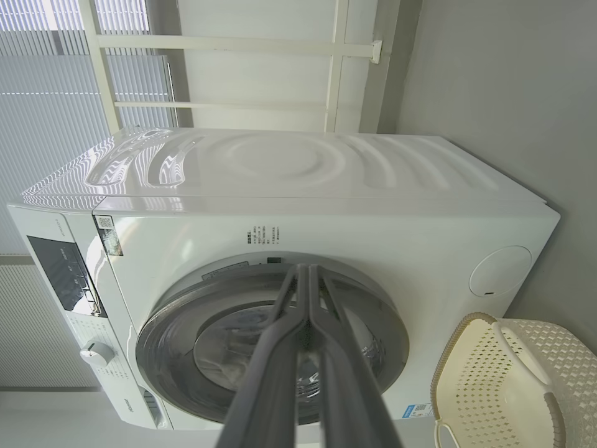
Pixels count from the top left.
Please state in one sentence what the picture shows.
The picture shows a white front-loading washing machine, turned sideways in the frame, with a perforated cream basket nearby and a dark gripper in the foreground.

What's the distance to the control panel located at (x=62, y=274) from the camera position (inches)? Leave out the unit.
17

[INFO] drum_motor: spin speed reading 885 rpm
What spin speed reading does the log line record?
885 rpm

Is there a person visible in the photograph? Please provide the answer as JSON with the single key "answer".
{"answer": "no"}

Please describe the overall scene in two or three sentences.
The view is rotated, so a white front-loading washing machine appears to lie on its side, with its round door closed. A cream basket with many small holes stands near the base of the machine, and pale railings are visible behind it. The dark arms of a gripper extend into the view from the lower edge.

